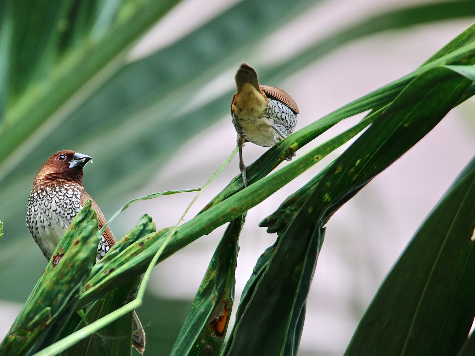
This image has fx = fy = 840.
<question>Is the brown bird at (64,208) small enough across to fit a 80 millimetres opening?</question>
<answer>yes</answer>
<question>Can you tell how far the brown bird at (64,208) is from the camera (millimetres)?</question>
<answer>approx. 413 millimetres</answer>
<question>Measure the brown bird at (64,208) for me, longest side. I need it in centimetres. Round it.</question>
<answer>approx. 11 centimetres</answer>
